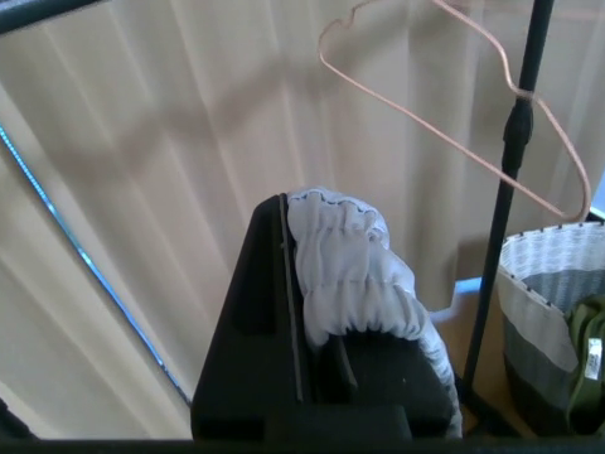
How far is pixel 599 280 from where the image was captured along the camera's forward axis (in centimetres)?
96.4

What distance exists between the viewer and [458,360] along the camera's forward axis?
1161 millimetres

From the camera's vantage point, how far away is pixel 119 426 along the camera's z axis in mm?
910

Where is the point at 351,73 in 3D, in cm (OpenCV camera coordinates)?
(7.7, -25.7, 69.2)

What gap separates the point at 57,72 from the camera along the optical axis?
0.478 m

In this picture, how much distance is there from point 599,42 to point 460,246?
533 mm

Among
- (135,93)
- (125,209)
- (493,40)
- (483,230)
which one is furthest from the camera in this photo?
(483,230)

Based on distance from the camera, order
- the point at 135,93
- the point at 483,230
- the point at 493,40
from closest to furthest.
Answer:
1. the point at 135,93
2. the point at 493,40
3. the point at 483,230

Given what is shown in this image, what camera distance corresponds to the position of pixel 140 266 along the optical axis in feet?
2.203

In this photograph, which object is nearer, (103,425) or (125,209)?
(125,209)

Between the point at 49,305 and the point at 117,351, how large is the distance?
5.85 inches

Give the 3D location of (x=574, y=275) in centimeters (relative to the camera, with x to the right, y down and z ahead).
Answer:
(59.6, 10.7, 96.1)

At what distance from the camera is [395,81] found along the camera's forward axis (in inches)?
28.26

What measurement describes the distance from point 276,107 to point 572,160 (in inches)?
35.70

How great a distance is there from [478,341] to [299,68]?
0.686 metres

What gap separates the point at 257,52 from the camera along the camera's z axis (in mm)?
567

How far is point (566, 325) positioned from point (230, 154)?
626 mm

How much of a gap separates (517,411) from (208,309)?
788 mm

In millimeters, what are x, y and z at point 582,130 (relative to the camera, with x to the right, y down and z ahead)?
(721, -251, 1127)

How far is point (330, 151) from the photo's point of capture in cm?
78.1

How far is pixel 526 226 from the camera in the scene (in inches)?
46.70

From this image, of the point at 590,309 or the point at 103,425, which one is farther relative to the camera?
the point at 103,425

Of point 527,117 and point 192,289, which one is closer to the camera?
point 527,117
